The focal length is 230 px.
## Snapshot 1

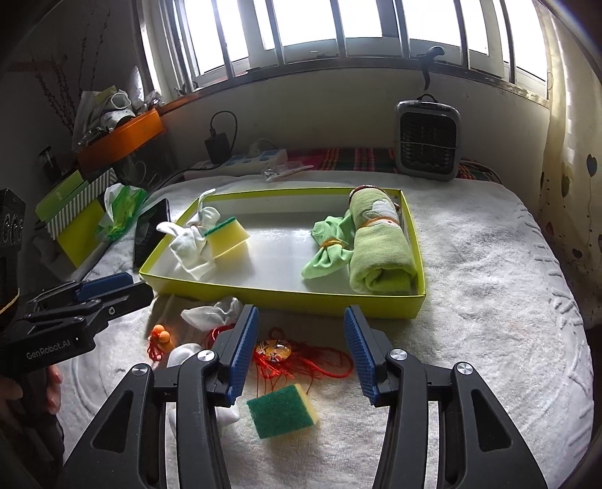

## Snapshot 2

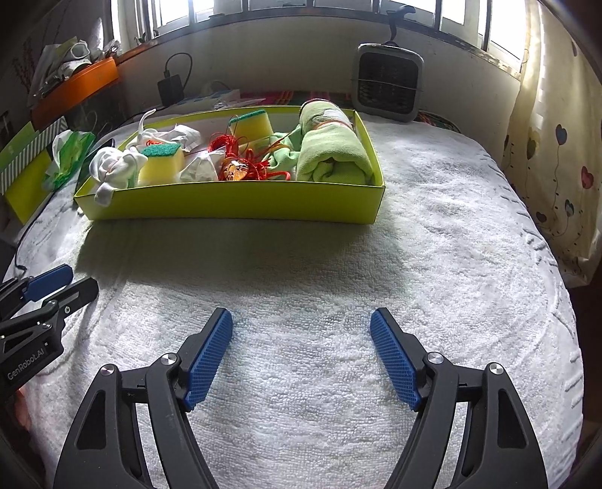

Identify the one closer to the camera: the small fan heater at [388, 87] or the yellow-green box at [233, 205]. the yellow-green box
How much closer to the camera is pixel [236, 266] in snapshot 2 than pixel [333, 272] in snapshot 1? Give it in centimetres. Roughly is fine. 7 centimeters
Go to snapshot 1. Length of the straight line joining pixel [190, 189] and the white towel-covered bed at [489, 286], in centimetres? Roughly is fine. approximately 52 centimeters
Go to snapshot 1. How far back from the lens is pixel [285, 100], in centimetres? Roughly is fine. approximately 45 centimeters
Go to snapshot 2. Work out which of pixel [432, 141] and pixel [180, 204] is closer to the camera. pixel [180, 204]
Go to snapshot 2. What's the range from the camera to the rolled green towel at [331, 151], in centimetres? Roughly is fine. approximately 14 centimeters
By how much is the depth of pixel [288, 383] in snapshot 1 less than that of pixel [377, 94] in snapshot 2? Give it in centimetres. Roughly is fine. 14 centimeters
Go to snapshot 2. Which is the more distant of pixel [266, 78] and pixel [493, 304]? pixel [266, 78]
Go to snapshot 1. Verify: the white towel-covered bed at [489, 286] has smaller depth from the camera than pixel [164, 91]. yep
